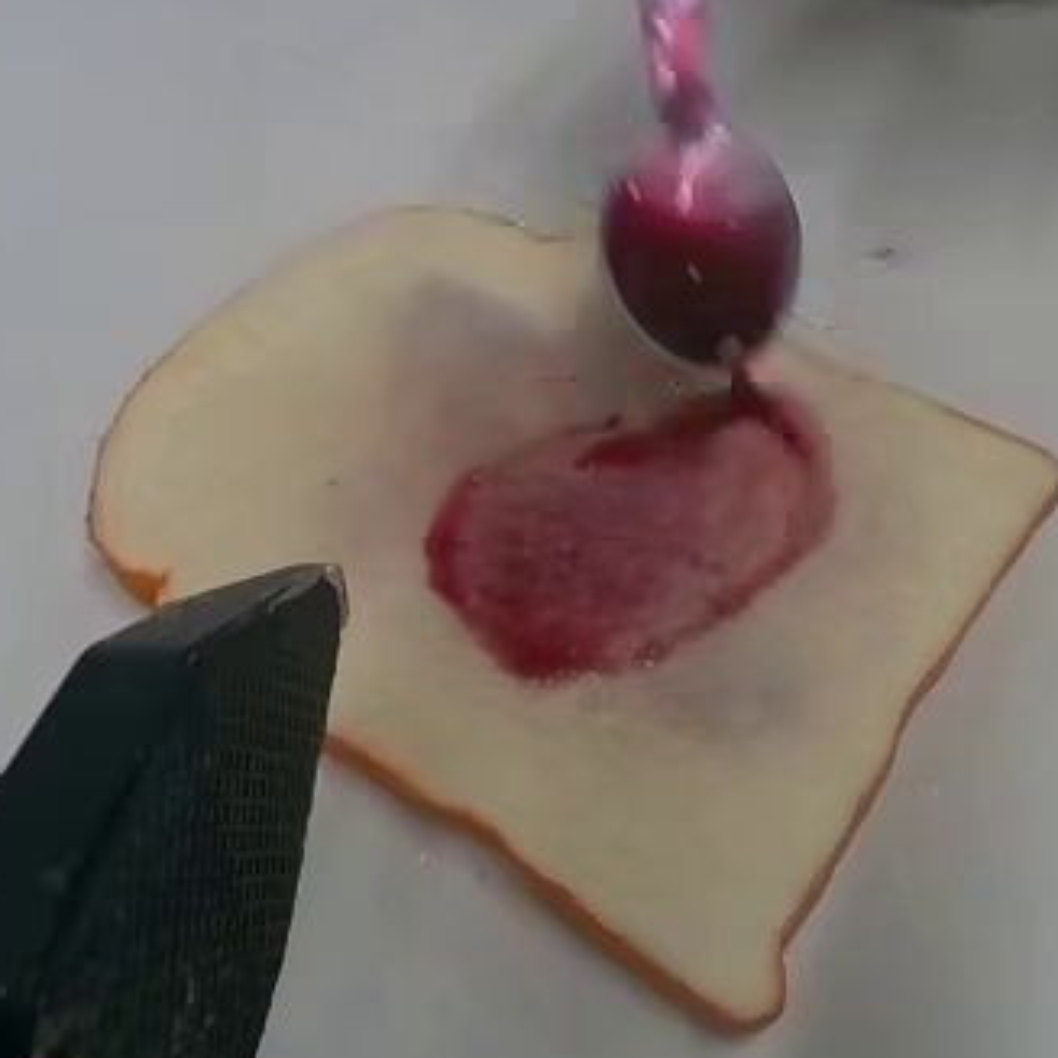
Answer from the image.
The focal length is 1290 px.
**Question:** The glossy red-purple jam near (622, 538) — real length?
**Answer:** My estimate is 6.4 centimetres.

